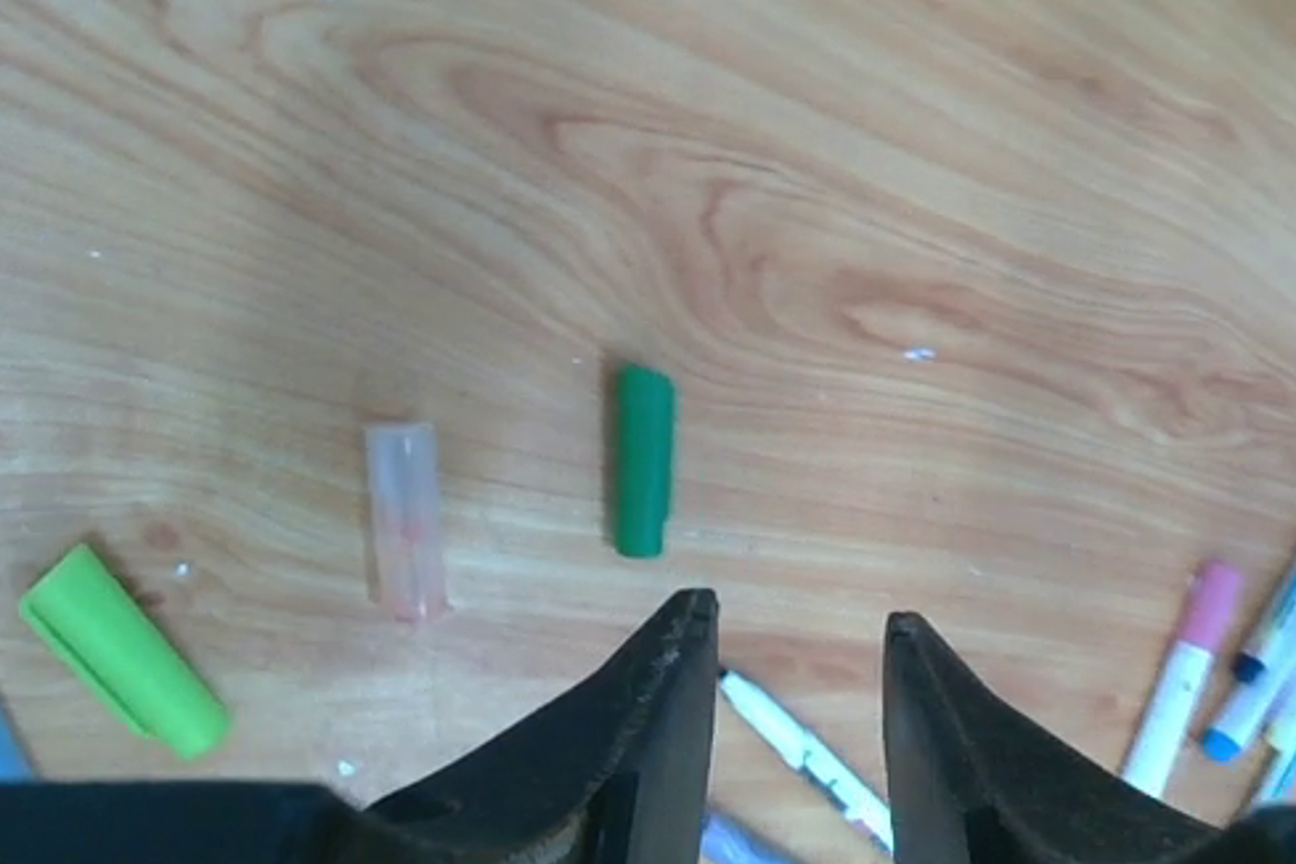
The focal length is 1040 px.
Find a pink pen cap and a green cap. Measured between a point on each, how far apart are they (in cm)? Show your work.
Pink pen cap: at (398, 449), depth ~ 19.6 cm
Green cap: at (80, 610), depth ~ 17.1 cm
Gap across the image ~ 5.2 cm
Depth gap = 19.6 - 17.1 = 2.5 cm
Total distance = sqrt(gap across the image**2 + depth gap**2) = sqrt(5.2**2 + 2.5**2) = 5.8 cm
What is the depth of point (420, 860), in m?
0.043
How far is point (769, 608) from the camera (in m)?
0.262
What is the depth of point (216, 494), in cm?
18.9
